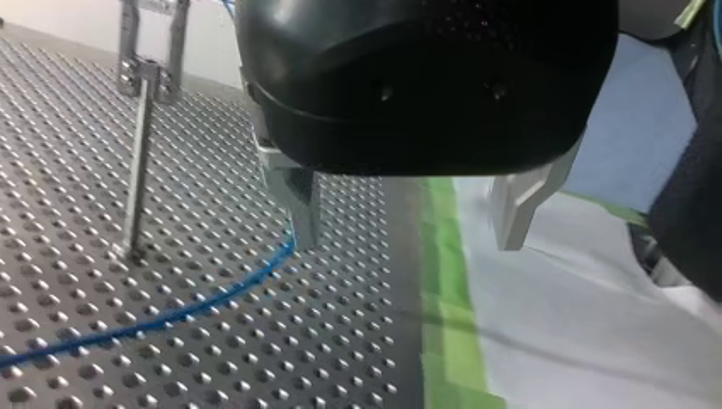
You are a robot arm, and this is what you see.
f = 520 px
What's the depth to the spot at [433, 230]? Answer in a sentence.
It's about 48 centimetres away.
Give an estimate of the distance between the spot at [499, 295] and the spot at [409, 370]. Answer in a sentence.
They're about 14 centimetres apart.
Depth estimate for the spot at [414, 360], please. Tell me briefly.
About 32 centimetres from the camera.
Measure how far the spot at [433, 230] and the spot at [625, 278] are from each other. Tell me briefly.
Looks like 25 centimetres.
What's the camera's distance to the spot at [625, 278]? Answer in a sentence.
It's 58 centimetres away.
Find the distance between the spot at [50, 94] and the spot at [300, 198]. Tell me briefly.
Just about 46 centimetres.
